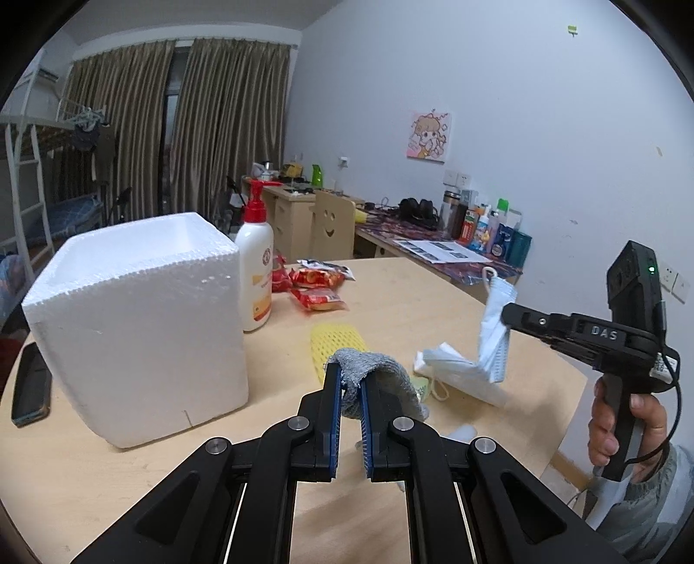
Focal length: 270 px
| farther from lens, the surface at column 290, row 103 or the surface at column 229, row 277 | the surface at column 290, row 103 |
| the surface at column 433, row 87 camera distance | 1124 mm |
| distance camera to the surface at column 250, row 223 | 298 mm |
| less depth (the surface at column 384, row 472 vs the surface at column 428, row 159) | the surface at column 384, row 472 |
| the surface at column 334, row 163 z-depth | 2111 mm |
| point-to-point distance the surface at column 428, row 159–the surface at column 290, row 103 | 2625 mm |
